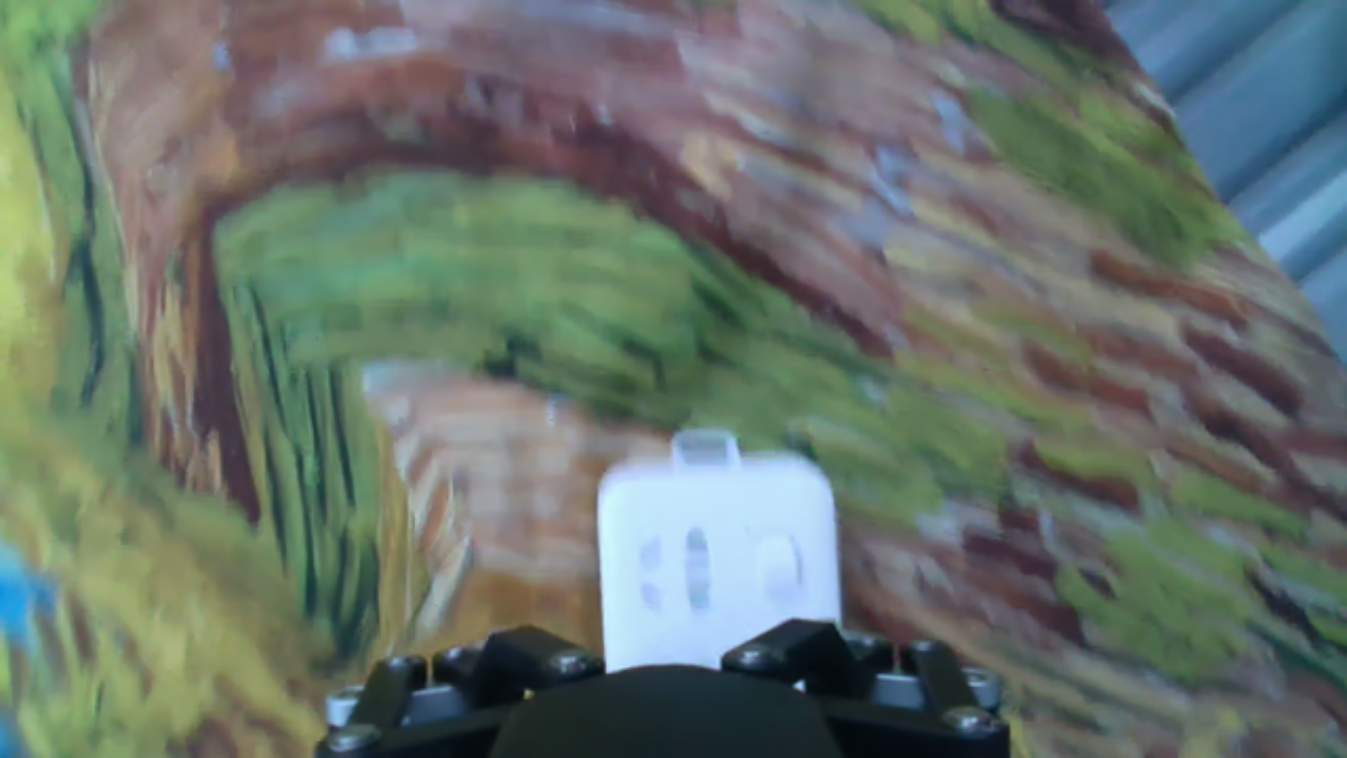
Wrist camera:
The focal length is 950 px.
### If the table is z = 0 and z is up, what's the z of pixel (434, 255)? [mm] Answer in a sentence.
Its height is 0 mm.

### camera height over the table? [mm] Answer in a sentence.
The camera is at 322 mm.

